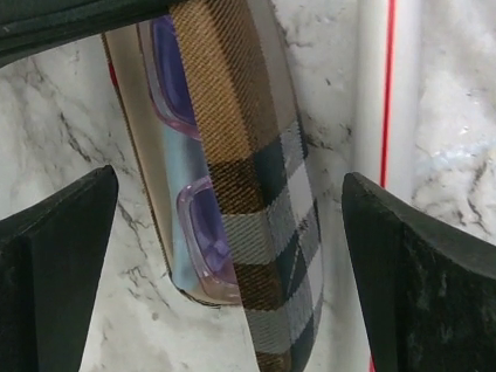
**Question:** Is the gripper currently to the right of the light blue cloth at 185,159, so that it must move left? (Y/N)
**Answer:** Y

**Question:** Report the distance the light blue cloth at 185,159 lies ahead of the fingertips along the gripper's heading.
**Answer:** 2.6 centimeters

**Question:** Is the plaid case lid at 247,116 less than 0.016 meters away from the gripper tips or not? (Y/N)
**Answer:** N

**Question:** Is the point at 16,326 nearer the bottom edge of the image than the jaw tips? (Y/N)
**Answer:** Y

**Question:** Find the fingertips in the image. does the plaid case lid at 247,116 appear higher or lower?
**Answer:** higher

